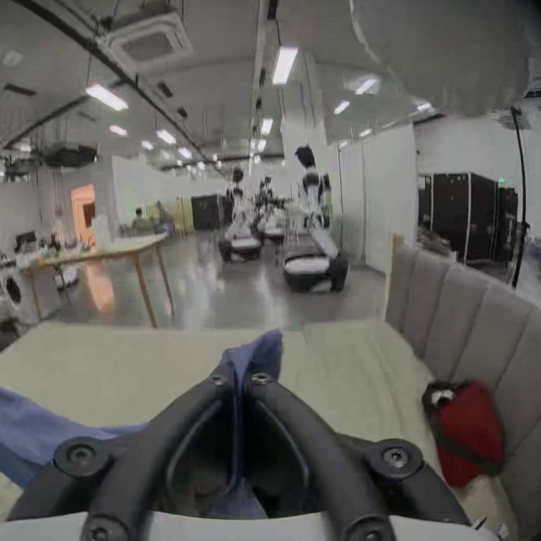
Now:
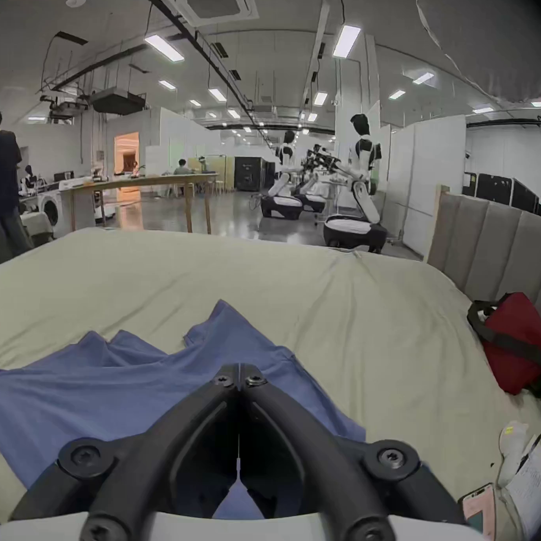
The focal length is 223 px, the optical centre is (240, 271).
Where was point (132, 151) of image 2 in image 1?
[91, 202]
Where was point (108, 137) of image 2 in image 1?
[65, 192]
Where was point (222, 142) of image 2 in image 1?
[178, 181]
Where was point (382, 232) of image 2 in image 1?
[343, 262]
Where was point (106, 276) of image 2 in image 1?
[66, 404]
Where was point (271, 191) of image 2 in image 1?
[228, 233]
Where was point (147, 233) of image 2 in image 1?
[100, 332]
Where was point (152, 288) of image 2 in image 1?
[106, 422]
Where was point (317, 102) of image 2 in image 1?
[264, 130]
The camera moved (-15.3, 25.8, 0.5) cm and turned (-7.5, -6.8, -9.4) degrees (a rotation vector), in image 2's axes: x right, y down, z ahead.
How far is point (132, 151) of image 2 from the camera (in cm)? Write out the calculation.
Same point in image 1: (91, 202)
Lens distortion: too large to triangulate
Estimated depth ≈ 630.9 cm
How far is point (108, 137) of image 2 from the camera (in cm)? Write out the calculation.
Same point in image 1: (65, 192)
Lens distortion: too large to triangulate
Estimated depth ≈ 603.5 cm
